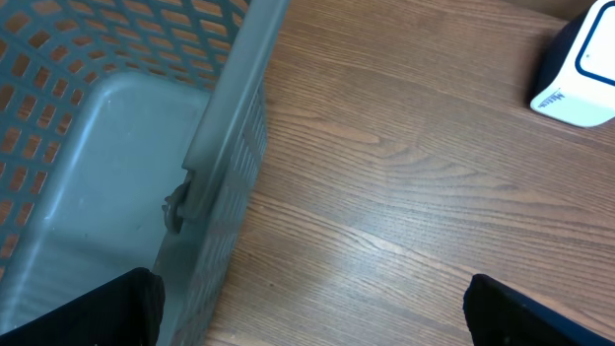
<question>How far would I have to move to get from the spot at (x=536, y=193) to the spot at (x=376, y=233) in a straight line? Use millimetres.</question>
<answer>210 mm</answer>
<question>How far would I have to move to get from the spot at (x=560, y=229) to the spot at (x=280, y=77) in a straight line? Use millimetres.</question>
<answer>405 mm</answer>
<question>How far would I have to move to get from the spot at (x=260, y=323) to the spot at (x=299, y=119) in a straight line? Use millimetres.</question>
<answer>256 mm</answer>
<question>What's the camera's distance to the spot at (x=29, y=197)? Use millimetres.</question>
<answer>351 mm</answer>
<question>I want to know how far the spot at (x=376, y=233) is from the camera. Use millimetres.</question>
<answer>393 mm</answer>
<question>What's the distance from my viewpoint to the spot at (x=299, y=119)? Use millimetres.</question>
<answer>421 mm</answer>
